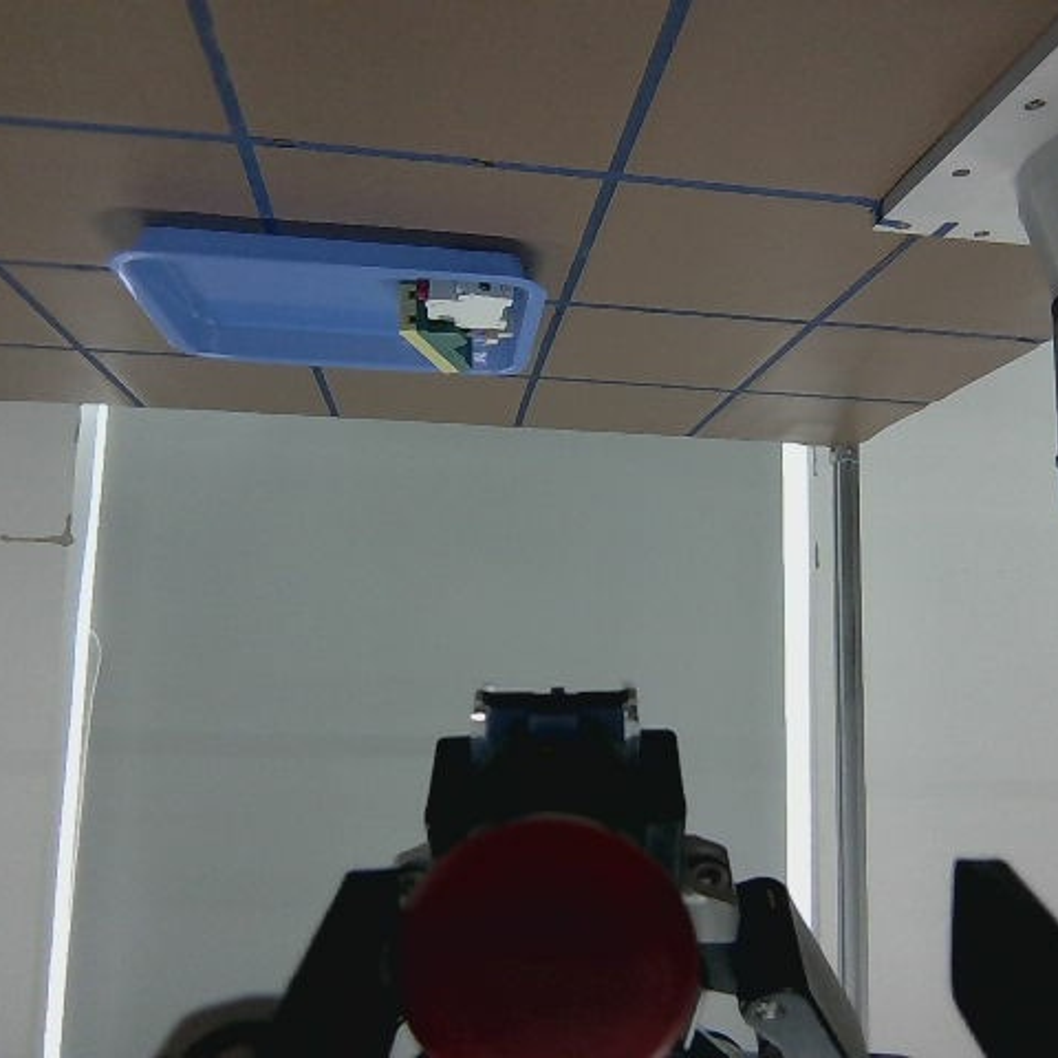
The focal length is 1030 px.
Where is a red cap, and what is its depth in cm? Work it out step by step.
Position in the image: (549, 942)
Opposite edges: (402, 936), (693, 936)
Size in pixels = 693 - 402 = 291 px
True size ~ 3.9 cm
Depth = focal length * true size / size in pixels = 1030 * 3.9 / 291 = 13.8 cm
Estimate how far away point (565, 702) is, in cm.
19.2
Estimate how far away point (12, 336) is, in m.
1.030
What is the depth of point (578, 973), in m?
0.137
